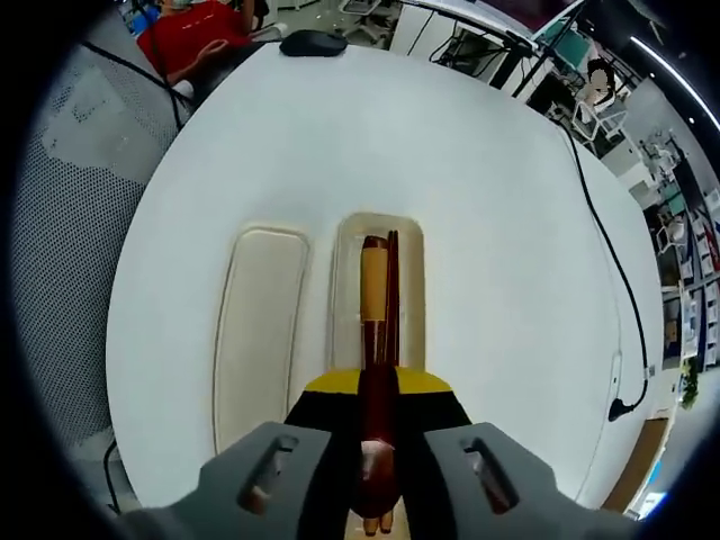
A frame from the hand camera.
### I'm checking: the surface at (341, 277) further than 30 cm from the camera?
Nope

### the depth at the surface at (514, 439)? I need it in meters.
0.132 m

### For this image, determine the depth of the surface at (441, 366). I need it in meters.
0.143 m

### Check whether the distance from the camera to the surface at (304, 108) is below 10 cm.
Nope

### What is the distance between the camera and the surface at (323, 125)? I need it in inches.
7.4 in

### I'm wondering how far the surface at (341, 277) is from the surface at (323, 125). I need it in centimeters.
14.3 cm

